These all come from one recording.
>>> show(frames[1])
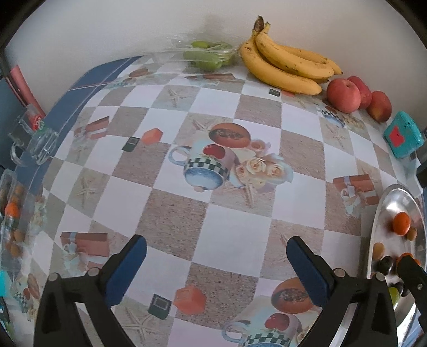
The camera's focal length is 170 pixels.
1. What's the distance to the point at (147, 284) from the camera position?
Approximately 12.9 cm.
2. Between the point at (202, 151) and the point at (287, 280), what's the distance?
Approximately 17.1 cm.
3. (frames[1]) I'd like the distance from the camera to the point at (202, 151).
Approximately 20.0 cm.
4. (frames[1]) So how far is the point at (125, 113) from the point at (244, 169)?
Approximately 21.4 cm.
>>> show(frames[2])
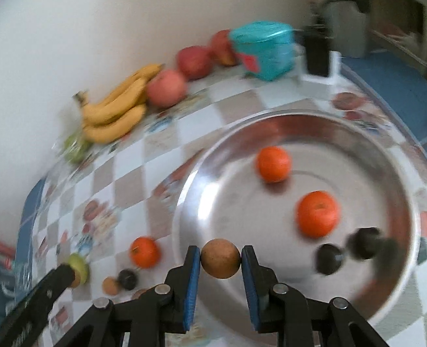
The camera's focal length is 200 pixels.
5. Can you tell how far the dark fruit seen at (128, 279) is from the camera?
Approximately 19.2 cm.
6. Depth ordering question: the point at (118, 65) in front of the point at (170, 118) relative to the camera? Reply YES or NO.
NO.
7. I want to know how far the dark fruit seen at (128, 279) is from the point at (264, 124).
Approximately 23.5 cm.
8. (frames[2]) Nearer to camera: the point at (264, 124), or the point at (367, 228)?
The point at (367, 228).
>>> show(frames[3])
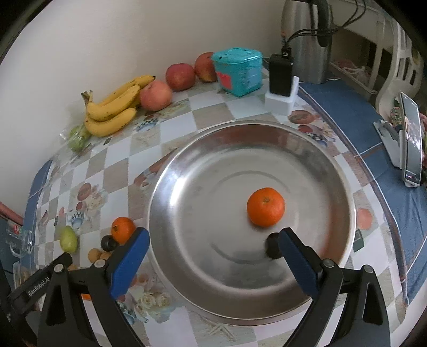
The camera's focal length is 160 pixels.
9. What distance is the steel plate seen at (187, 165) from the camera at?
Approximately 21.3 cm.
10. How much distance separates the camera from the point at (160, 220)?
Approximately 18.1 cm.
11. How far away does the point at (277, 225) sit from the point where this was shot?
Approximately 16.9 cm.
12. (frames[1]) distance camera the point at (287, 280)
Approximately 12.9 cm.
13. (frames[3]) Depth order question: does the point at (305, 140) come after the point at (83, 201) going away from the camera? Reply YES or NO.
NO.
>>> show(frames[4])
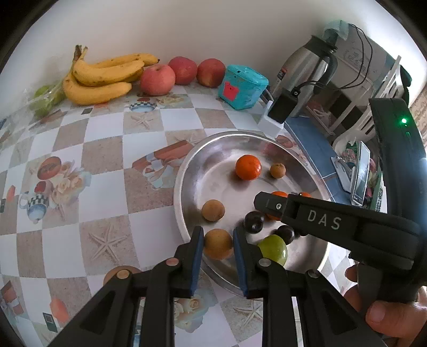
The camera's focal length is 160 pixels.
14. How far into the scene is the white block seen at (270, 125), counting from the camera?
Approximately 30.7 cm.
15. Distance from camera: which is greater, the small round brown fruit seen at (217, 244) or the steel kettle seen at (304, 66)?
The steel kettle.
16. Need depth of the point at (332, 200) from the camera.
Approximately 28.8 cm.
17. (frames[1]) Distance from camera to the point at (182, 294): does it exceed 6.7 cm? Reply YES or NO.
YES.
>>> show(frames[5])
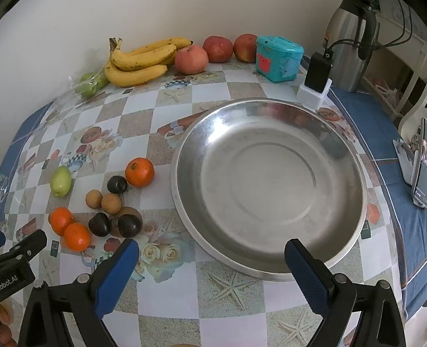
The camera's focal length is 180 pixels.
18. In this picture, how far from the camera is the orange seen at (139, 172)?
Approximately 19.7 cm.
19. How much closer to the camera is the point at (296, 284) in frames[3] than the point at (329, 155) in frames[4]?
25.8 cm.
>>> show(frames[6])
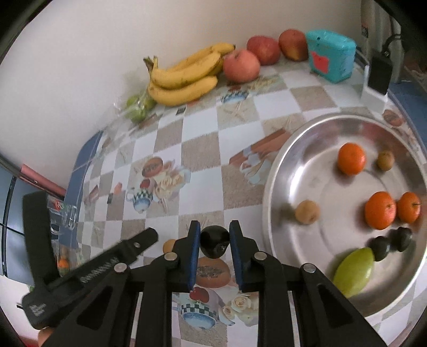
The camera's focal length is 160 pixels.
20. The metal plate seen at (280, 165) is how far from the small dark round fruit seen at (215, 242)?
Approximately 9.9 cm.
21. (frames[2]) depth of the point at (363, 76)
Approximately 23.6 cm.
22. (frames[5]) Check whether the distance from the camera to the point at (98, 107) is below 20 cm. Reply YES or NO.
NO.
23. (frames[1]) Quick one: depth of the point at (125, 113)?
Approximately 24.2 cm.
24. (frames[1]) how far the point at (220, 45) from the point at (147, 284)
Approximately 41.5 cm.
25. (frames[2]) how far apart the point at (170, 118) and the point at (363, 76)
Approximately 33.9 cm.
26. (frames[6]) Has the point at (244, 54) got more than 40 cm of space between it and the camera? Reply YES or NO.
NO.
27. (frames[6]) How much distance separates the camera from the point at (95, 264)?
Approximately 8.7 cm.
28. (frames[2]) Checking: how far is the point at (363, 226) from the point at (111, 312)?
Approximately 20.3 cm.
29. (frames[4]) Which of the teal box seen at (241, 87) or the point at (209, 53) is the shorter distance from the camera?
The teal box seen at (241, 87).
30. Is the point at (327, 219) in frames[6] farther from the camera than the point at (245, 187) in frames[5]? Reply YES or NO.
NO.
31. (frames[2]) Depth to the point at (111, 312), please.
Approximately 5.7 cm.
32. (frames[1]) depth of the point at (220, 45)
Approximately 27.9 cm.
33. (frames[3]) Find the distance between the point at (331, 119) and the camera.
Approximately 22.1 cm.
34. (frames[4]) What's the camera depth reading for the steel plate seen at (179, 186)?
Approximately 16.5 cm.
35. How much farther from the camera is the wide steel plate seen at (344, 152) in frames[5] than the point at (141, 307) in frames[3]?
4.9 cm.
